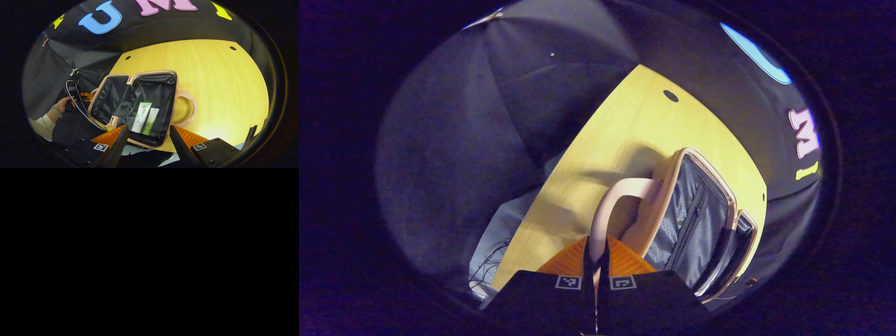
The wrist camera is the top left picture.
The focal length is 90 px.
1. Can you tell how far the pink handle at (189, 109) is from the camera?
0.288 m.
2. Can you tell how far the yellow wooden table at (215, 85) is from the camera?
0.296 m.
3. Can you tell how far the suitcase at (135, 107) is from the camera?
0.370 m.
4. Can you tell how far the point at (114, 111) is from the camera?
0.307 m.
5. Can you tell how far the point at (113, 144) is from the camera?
0.068 m.
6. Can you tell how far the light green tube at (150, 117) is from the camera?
0.286 m.
